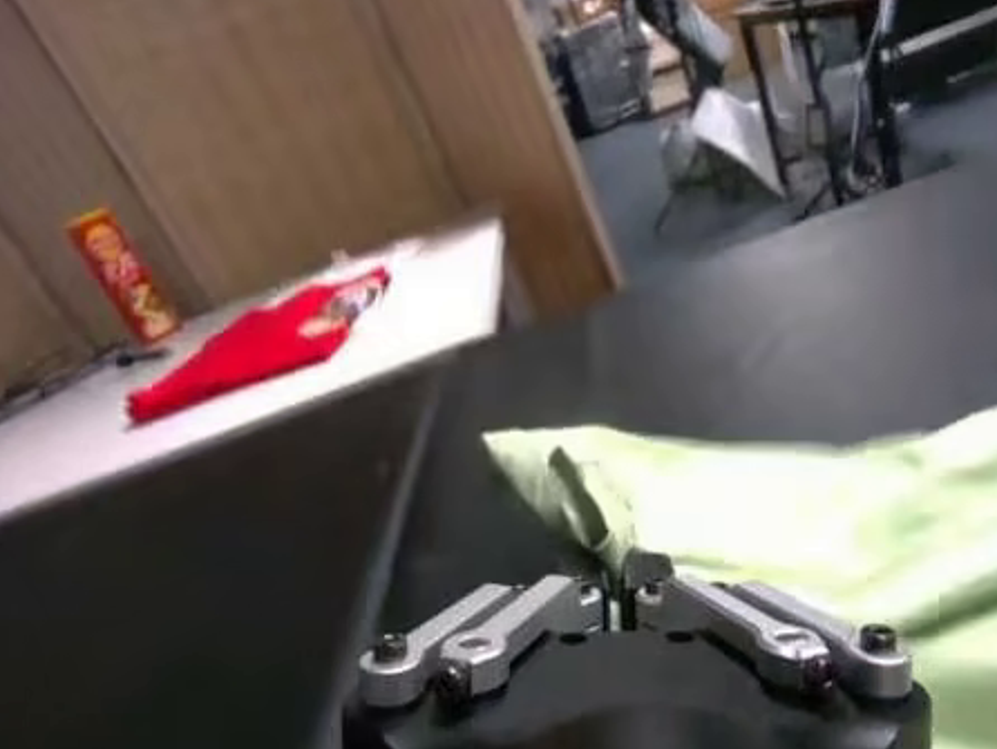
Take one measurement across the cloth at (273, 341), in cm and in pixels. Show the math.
Physical size ≈ 29.4 cm
Edges: (127, 405), (382, 294)
Size in pixels = sqrt((382 - 127)^2 + (405 - 294)^2) = 278 px
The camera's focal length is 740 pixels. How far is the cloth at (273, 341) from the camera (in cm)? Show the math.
Depth = focal length * physical size / size in pixels = 740 * 29.4 / 278 = 78.3 cm
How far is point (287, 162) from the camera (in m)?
1.28
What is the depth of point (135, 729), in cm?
34.9
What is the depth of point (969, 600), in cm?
24.5
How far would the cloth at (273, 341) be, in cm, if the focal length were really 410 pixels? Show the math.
Depth = focal length * physical size / size in pixels = 410 * 29.4 / 278 = 43.4 cm
